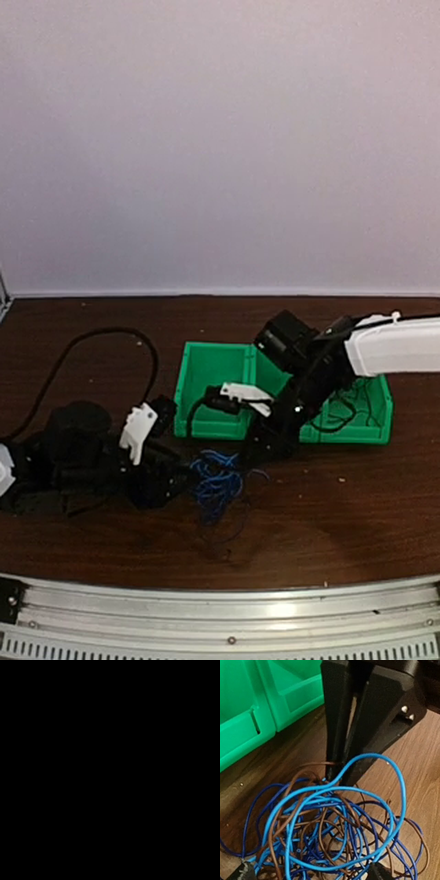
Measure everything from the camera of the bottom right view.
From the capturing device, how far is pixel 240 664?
5.12 inches

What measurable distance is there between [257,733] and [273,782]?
0.145ft

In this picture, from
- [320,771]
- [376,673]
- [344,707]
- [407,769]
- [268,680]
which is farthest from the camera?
[407,769]

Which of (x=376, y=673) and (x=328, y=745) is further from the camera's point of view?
(x=328, y=745)

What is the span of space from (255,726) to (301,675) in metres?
0.139

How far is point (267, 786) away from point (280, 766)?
0.076 feet

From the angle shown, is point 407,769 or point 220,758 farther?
point 407,769

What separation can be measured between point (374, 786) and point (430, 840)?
0.279ft

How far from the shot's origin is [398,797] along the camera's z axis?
0.216m

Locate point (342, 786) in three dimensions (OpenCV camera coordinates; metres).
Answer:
(0.008, 0.010, 0.138)

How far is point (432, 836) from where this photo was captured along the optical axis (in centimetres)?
20.6

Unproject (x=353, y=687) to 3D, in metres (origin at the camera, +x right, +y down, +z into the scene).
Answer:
(0.014, -0.047, 0.118)

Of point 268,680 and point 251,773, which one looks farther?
point 251,773

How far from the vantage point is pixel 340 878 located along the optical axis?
151 millimetres

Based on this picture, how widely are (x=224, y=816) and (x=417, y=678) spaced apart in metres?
0.156

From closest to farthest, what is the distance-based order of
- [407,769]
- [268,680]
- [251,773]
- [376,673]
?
[376,673] → [268,680] → [251,773] → [407,769]

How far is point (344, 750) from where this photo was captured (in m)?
0.132

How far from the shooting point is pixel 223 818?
14.5 centimetres

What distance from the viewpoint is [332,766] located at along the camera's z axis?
0.136m

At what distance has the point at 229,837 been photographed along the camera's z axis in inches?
5.49

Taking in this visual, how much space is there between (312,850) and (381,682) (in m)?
0.113

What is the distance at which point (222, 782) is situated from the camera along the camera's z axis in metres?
0.159

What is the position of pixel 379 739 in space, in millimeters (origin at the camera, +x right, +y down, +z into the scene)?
(28, -17, 120)
